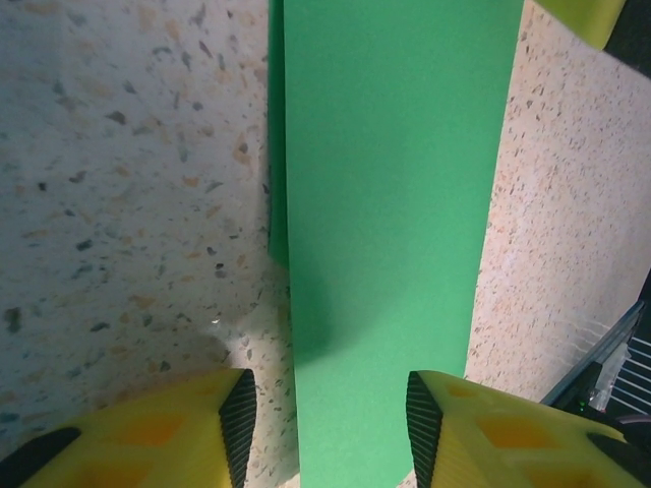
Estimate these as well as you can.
The sheet at pixel (392, 203) is at a depth of 11.4 cm.
Compared with the jaws, the sheet at pixel (392, 203) is off to the right.
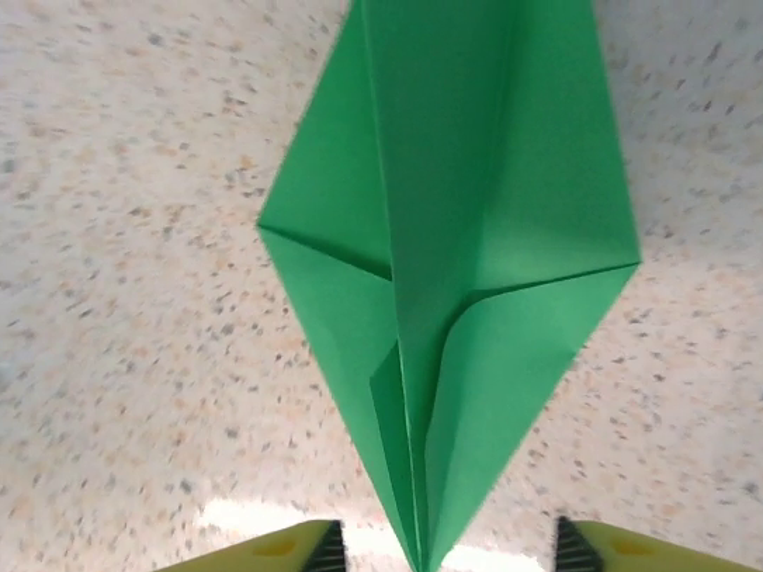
The wings at pixel (455, 212) is at a depth of 15.1 cm.
